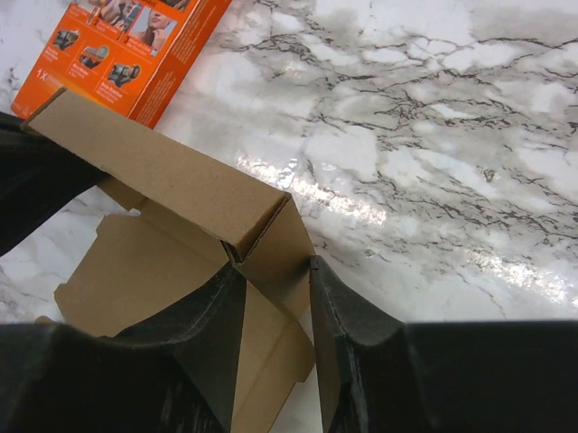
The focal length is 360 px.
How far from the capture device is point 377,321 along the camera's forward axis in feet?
0.263

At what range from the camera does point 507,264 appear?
6.53 inches

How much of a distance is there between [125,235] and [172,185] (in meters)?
0.129

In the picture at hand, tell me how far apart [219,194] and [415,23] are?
0.518 ft

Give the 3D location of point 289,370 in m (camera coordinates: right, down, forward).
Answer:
(-0.001, 0.078, 0.182)

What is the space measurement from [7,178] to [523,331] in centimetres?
19.0

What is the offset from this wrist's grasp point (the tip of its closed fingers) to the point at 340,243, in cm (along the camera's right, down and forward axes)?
(3.2, -0.6, 4.2)

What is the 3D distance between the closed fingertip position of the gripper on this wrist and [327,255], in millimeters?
50

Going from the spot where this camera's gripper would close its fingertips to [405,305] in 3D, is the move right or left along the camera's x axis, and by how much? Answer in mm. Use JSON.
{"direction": "right", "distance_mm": 63}

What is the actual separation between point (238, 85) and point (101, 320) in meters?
0.171

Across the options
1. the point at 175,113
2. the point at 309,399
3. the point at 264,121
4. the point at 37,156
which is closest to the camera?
the point at 37,156

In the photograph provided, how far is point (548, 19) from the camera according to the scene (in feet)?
0.573

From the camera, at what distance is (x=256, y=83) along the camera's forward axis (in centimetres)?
21.9

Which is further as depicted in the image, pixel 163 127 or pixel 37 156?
pixel 163 127

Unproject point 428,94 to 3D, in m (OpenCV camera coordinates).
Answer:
(0.073, -0.066, 0.187)

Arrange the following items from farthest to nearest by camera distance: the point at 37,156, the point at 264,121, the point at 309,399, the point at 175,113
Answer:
the point at 175,113 → the point at 264,121 → the point at 309,399 → the point at 37,156

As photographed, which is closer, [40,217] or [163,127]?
[40,217]

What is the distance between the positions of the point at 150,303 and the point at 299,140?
13.0cm

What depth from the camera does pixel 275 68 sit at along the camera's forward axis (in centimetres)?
21.7

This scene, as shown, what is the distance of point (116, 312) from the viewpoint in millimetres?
217

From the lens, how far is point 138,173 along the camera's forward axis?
123mm

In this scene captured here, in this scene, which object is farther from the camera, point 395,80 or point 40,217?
point 395,80

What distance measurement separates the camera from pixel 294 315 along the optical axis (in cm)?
17.7

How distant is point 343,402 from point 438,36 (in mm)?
196

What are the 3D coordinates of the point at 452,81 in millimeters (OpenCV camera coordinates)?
(84, -72, 185)

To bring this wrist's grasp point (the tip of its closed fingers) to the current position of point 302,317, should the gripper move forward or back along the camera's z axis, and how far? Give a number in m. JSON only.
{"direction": "forward", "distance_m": 0.038}

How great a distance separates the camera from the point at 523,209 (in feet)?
0.548
